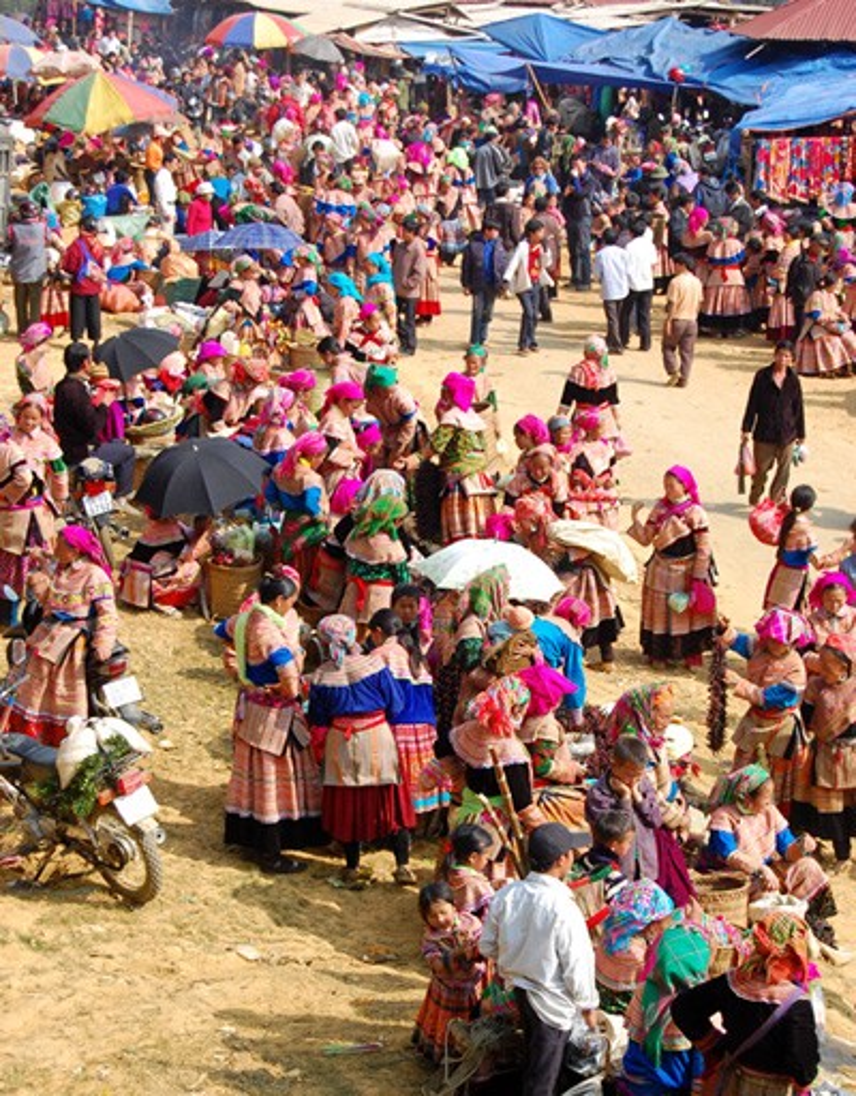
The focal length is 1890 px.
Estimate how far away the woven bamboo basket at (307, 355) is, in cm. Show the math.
Edges: (288, 357), (320, 357)
Physical span ≈ 29.5 cm
Span in the image = 320 - 288 = 32 px
Distance = focal length * physical span / span in the image = 1890 * 29.5 / 32 = 1742.3 cm
